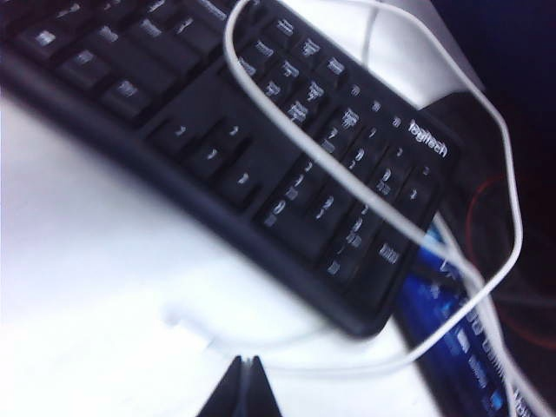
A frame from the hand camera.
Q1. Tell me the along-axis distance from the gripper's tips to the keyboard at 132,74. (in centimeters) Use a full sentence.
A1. The along-axis distance from the fingertips to the keyboard at 132,74 works out to 13.1 centimeters.

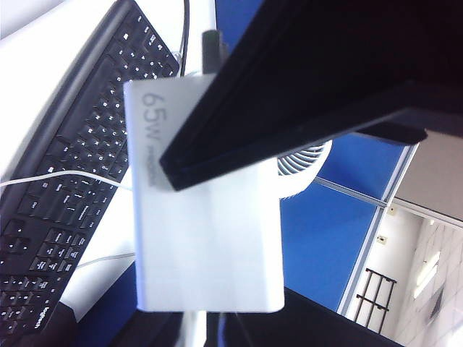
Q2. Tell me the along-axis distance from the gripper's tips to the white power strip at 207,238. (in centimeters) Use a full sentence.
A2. The along-axis distance from the fingertips to the white power strip at 207,238 works out to 0.8 centimeters.

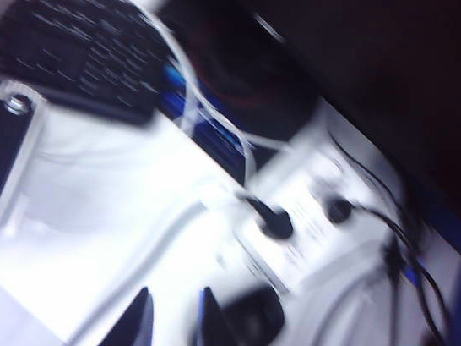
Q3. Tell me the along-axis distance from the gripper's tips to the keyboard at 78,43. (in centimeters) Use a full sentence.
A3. The along-axis distance from the fingertips to the keyboard at 78,43 works out to 32.7 centimeters.

